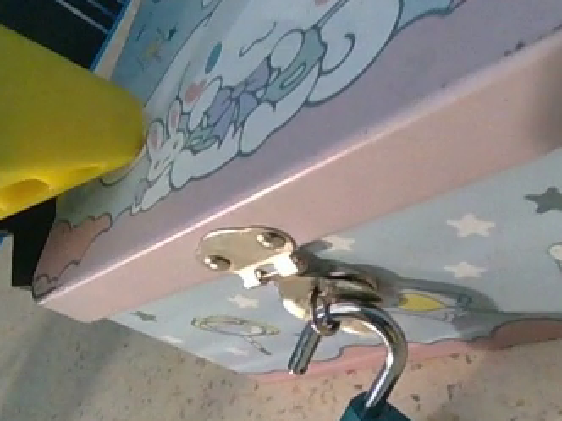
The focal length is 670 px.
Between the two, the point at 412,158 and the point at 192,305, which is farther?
the point at 192,305

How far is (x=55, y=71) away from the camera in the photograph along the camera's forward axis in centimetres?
14.9

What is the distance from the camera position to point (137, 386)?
0.902 ft

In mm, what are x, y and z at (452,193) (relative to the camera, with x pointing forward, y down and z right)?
(94, -2, 25)

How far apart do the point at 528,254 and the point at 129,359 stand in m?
0.23

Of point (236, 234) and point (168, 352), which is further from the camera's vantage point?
point (168, 352)

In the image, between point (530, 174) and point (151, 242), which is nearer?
point (530, 174)

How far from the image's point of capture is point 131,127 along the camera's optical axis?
0.516ft

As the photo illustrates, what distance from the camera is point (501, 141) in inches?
3.09

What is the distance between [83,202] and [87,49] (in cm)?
61.8

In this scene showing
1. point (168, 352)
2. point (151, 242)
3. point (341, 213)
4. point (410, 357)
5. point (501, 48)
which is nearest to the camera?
point (501, 48)

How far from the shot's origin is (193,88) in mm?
144

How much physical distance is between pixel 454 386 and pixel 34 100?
111 mm

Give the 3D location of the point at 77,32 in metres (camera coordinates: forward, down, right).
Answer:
(0.739, -0.187, -0.216)

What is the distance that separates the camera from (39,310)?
1.440 ft

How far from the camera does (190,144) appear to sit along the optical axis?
131mm

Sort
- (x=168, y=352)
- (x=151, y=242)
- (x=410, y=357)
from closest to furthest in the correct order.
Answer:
(x=151, y=242) < (x=410, y=357) < (x=168, y=352)

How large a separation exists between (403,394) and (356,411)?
1.06 inches

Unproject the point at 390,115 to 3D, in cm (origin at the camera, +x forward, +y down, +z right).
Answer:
(8.2, -1.1, 1.3)

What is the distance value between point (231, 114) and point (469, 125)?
0.178 ft

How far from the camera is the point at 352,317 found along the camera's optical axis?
12.6 cm

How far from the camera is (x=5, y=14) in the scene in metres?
0.70

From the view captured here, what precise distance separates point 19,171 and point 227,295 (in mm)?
50
